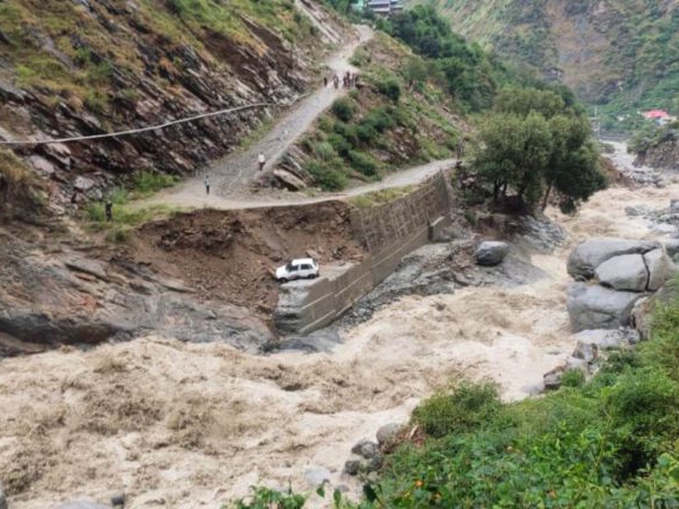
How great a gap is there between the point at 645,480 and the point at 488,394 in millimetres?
10067

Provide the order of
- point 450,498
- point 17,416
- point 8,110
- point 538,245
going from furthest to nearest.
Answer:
point 538,245
point 8,110
point 17,416
point 450,498

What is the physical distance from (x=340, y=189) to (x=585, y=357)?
19013 mm

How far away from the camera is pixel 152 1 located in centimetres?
4399

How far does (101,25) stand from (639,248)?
108 ft

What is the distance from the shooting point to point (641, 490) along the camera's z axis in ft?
25.9

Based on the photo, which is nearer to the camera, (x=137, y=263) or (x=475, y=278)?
(x=137, y=263)

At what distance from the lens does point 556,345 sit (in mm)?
28927

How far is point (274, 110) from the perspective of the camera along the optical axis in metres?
47.3

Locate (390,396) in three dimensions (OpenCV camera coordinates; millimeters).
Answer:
(1935, 5418, 23971)

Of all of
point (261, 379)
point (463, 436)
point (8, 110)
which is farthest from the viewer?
point (8, 110)

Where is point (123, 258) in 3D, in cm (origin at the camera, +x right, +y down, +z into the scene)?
(-963, 18, 2718)

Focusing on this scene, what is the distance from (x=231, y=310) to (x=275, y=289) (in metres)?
2.58

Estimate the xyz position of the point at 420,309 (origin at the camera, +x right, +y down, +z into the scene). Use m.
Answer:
(4.26, 2.91, 33.50)

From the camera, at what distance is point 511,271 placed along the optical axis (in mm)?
40113

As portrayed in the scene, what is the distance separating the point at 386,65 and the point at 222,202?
46122 mm

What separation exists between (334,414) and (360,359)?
17.2 ft

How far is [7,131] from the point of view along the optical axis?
28446 millimetres

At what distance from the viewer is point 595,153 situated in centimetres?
4937

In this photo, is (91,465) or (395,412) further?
(395,412)

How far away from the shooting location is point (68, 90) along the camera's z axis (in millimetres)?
32094

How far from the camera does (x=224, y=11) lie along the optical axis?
51.9 meters

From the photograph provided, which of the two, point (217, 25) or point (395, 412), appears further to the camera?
point (217, 25)
